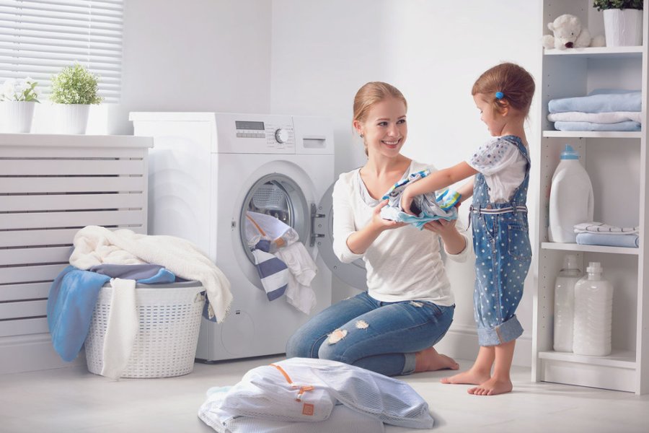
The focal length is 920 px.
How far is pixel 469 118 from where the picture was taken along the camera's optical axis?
11.9 feet

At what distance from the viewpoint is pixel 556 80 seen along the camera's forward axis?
3.16 meters

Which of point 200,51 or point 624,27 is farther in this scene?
point 200,51

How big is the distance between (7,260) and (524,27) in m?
2.09

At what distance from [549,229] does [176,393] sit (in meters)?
1.36

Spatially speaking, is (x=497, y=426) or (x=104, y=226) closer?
(x=497, y=426)

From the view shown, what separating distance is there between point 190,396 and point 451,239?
98 cm

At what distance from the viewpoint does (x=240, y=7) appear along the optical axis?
434 cm

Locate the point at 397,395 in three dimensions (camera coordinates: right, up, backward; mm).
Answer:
(206, -505, -2588)

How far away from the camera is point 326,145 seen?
3.81 m

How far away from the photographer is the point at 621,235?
298cm

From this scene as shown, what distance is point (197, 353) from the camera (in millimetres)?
3529

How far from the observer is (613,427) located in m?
2.52

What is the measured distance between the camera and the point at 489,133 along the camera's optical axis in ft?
11.7

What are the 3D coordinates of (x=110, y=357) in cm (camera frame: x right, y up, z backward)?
(-73, -48, -312)

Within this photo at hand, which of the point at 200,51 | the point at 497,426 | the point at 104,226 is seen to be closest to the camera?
the point at 497,426

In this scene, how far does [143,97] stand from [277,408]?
79.5 inches

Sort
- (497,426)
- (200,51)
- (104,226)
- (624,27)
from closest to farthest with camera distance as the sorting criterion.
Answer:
(497,426)
(624,27)
(104,226)
(200,51)

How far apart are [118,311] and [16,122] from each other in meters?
0.86

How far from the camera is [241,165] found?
3.51 metres

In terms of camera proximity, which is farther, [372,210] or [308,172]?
[308,172]

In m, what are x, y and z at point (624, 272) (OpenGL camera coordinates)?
(1.05, -0.20, -3.22)

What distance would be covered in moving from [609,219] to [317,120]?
1242mm
